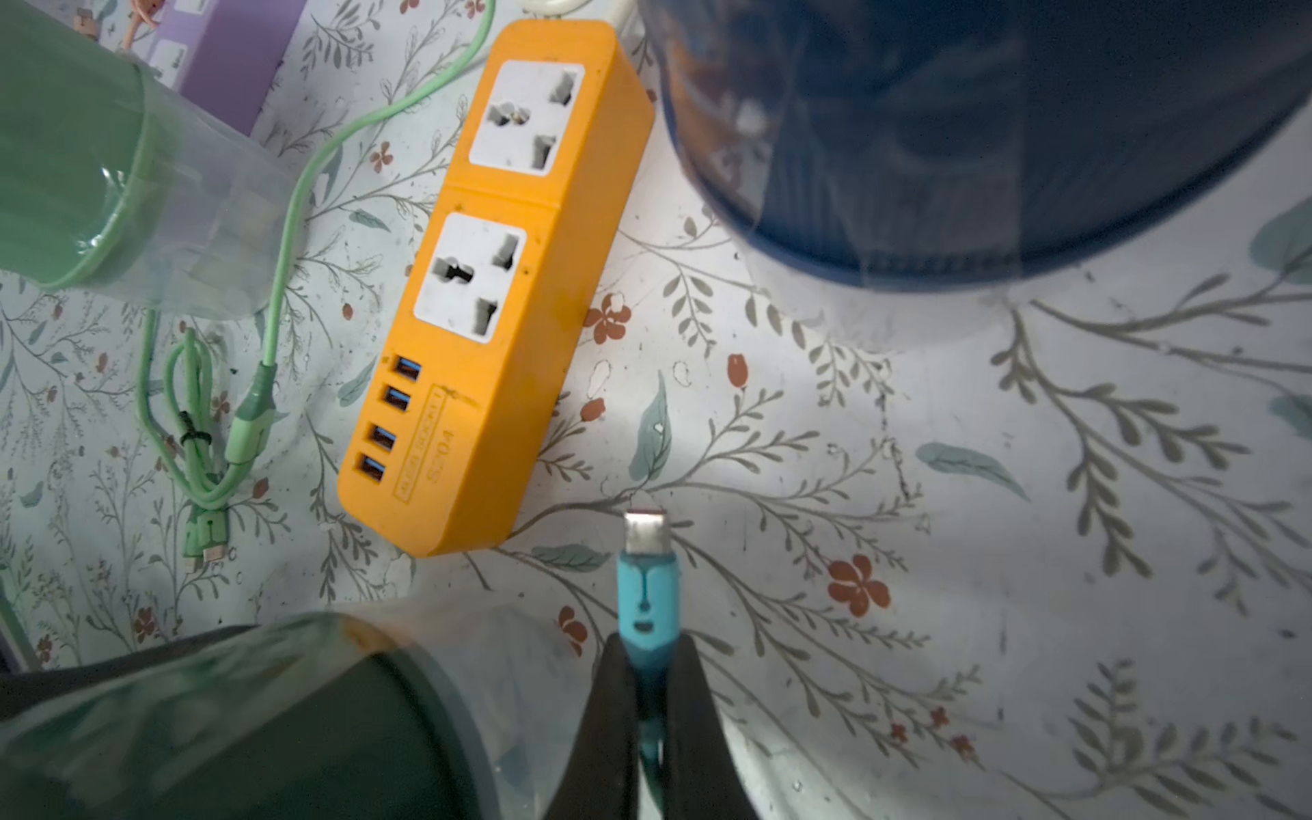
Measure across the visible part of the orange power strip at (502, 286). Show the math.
Actual span: about 5.7 cm
Edge pixels: (417, 257), (585, 315)
Span in pixels = sqrt((585 - 417)^2 + (315 - 257)^2) = 178 px
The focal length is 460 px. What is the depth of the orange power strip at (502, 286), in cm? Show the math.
Depth = focal length * actual span / span in pixels = 460 * 5.7 / 178 = 14.7 cm
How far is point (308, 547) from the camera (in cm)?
19.2
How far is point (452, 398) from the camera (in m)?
0.14
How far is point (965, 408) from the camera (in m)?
0.12
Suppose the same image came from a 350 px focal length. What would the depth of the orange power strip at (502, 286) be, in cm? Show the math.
Depth = focal length * actual span / span in pixels = 350 * 5.7 / 178 = 11.2 cm
